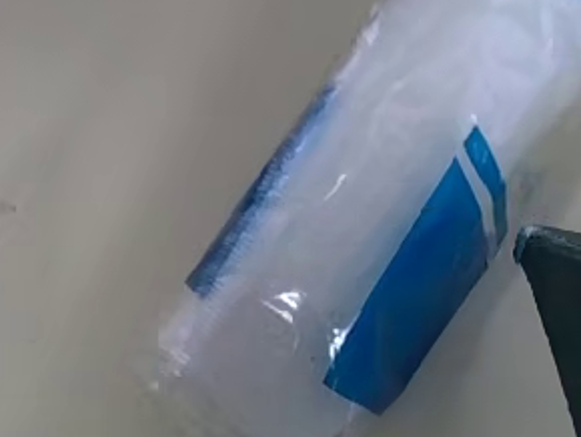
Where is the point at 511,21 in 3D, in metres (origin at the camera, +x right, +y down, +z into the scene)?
(0.035, -0.031, 0.131)

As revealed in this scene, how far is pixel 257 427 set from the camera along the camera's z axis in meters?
0.128

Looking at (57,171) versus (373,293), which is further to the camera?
(57,171)

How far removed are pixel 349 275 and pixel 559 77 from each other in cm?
4.7

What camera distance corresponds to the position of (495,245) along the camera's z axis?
0.134m

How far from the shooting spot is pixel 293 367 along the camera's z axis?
124mm

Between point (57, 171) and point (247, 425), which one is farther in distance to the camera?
point (57, 171)

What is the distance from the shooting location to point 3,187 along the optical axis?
182 millimetres

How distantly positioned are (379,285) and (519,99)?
3.7 centimetres

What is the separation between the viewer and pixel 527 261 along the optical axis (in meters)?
0.105

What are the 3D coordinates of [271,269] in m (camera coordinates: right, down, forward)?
(-0.003, 0.008, 0.124)

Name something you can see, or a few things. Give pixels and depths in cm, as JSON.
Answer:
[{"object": "plastic-wrapped bandage roll", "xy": [405, 275], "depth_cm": 12.3}]

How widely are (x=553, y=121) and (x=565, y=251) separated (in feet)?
0.138

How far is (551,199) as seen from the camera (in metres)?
0.138

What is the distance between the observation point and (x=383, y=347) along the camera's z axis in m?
0.124

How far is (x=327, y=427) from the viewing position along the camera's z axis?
12.7cm

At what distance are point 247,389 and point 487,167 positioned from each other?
0.051 m

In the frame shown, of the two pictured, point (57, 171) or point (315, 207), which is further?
point (57, 171)
